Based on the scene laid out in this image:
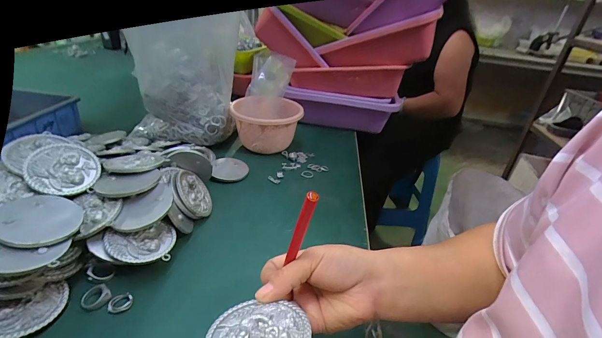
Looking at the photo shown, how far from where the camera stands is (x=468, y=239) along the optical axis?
0.318 meters

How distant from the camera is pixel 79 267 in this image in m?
0.354

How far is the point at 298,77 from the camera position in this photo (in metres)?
0.696

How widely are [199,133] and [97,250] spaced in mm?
313

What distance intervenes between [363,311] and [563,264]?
14.3 centimetres

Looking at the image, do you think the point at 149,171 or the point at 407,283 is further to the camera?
the point at 149,171

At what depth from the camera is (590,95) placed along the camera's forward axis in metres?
1.820

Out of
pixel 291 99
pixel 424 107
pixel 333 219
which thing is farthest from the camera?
pixel 424 107

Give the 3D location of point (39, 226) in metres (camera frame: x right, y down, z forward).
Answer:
(-0.265, 0.058, 0.312)

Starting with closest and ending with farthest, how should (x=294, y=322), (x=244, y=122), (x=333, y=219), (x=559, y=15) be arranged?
(x=294, y=322), (x=333, y=219), (x=244, y=122), (x=559, y=15)

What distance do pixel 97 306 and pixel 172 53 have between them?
1.436ft

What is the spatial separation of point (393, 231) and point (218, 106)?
1019 mm

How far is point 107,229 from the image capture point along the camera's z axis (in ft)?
1.156

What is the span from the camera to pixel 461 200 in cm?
100.5

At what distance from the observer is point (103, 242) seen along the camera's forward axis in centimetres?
34.7

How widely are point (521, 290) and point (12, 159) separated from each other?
1.686 feet

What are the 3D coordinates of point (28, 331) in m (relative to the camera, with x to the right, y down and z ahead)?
(-0.255, 0.152, 0.289)

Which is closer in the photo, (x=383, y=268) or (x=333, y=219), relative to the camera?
(x=383, y=268)

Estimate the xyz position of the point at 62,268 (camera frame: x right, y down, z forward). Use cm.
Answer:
(-25.7, 10.8, 33.2)

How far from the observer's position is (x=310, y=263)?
0.259 meters

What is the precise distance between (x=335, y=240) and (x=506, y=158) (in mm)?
2281

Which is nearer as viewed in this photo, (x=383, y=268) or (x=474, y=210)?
(x=383, y=268)

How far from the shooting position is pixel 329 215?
0.500 metres
